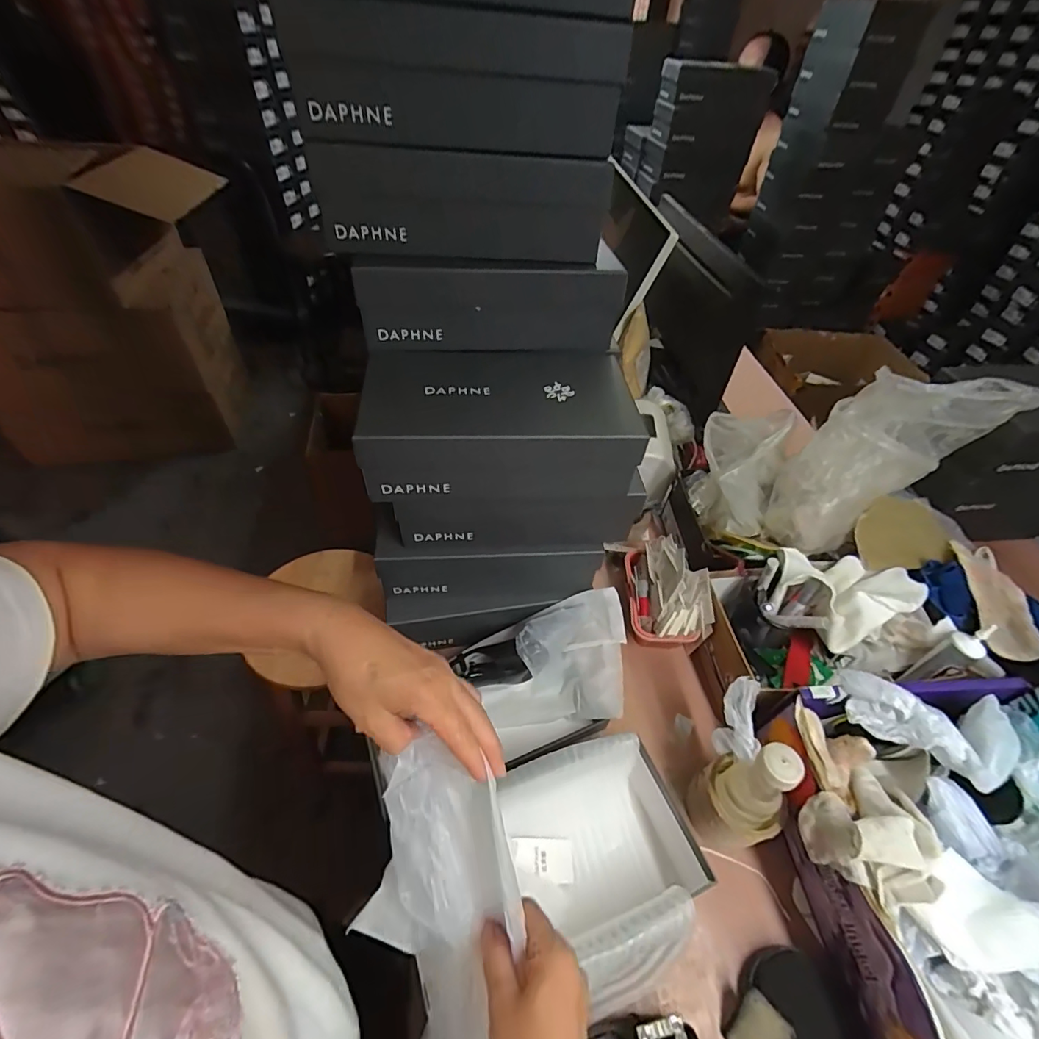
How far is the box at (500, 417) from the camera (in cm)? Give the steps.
Edge pixels: (353, 439), (649, 432)
Physical size ≈ 34.8 cm
Size in pixels = √((649 - 353)² + (439 - 432)²) = 296 px
Focal length ≈ 480 px
Distance from the camera = focal length · physical size / size in pixels = 480 · 34.8 / 296 = 56.4 cm
